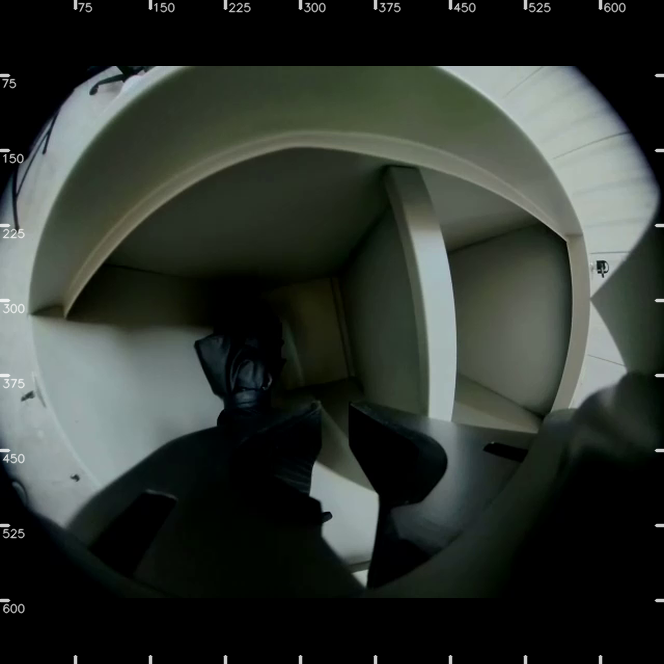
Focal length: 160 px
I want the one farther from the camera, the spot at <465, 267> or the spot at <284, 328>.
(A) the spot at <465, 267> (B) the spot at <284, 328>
B

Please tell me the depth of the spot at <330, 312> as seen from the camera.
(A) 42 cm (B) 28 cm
A

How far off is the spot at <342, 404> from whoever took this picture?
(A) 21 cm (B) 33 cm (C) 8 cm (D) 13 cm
B

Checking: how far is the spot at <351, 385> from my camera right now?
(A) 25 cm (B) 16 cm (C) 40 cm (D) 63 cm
C

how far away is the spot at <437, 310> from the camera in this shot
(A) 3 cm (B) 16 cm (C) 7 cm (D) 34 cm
C

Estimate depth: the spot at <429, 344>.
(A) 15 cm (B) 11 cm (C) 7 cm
C

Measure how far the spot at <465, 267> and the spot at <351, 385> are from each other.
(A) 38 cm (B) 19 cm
A

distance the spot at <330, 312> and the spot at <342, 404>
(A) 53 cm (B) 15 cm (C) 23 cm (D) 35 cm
C

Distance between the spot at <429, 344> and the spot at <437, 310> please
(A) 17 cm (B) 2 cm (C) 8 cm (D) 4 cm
B

